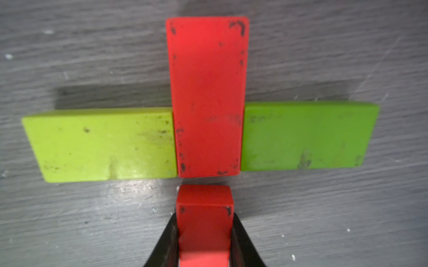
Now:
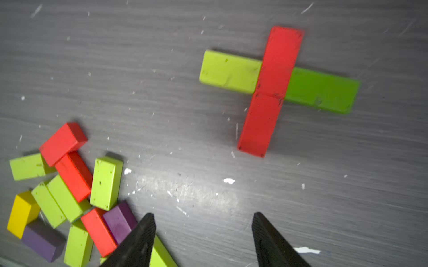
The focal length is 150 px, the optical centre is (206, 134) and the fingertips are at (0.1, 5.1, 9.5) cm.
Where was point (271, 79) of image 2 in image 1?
[203, 150]
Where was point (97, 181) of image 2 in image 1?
out of view
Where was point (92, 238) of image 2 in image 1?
out of view
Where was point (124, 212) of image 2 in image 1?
out of view
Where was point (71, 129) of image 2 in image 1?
out of view
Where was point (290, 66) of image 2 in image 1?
[237, 110]
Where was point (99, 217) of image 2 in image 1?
out of view
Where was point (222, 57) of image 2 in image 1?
[74, 124]
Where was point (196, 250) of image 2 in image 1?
out of view
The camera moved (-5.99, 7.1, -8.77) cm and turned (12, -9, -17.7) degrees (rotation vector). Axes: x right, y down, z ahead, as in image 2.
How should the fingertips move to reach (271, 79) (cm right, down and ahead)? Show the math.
In image 1: (203, 150)
Lens distortion: small
With the camera's turn undone = (203, 150) rotated by (-12, 9, 17.7) degrees = (217, 185)
Shift in y = 185 - 79 = 106 px
Pixels from centre = 185 - 134 = 51 px
Depth = (focal length * move down - pixels from centre * move ahead) / shift = (150 * 7.1 - 51 * (-8.77)) / 106 = (1065 - (-447.27)) / 106 = 1512.27 / 106 = 14.3 cm
Right of the camera ≈ 6.2 cm
Down from the camera ≈ -4.9 cm
From the fingertips = (right, down, depth) - fingertips = (6.2, -4.9, 14.3) - (0.1, 5.1, 9.5) = (6.1, -10.0, 4.8) cm
Between the fingers? no
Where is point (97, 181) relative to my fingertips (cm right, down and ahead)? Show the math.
In image 1: out of view, so can't triangulate
Estimated depth ≈ 19.7 cm
Right of the camera ≈ -14.3 cm
Down from the camera ≈ 5.7 cm
From the fingertips = (right, down, depth) - fingertips = (-14.3, 5.7, 19.7) - (0.1, 5.1, 9.5) = (-14.4, 0.6, 10.2) cm
Between the fingers? no
